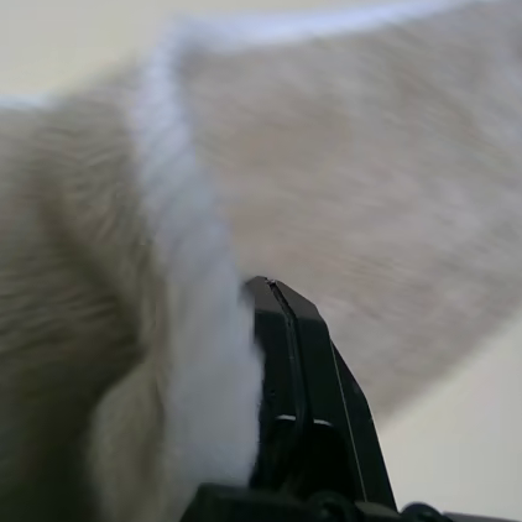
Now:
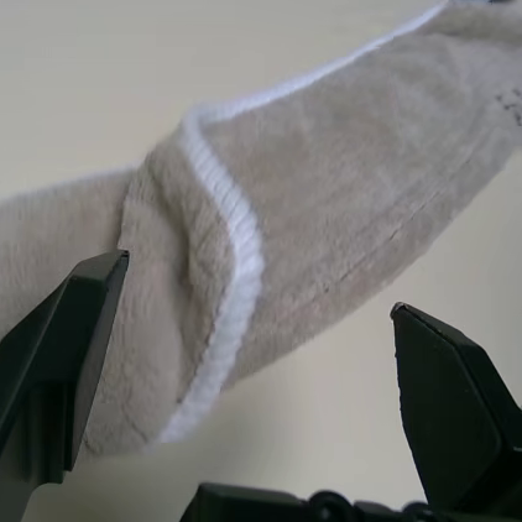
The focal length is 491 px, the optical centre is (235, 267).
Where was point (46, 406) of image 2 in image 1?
on the gripper
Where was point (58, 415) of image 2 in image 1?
on the gripper
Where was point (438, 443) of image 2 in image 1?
on the gripper
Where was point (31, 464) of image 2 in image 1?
on the gripper
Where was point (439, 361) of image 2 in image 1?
on the gripper
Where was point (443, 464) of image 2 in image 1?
on the gripper
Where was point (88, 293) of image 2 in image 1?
on the gripper
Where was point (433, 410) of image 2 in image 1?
on the gripper
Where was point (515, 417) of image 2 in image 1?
on the gripper
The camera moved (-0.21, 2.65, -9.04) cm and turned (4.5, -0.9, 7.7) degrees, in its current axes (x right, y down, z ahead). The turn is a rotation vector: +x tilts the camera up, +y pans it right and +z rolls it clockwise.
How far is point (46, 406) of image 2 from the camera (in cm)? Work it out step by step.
Same point in image 1: it moves with the camera, so can't triangulate
Depth by eye ≈ 7.9 cm
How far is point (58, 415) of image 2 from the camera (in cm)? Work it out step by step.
Same point in image 1: it moves with the camera, so can't triangulate
Depth by eye ≈ 8.1 cm
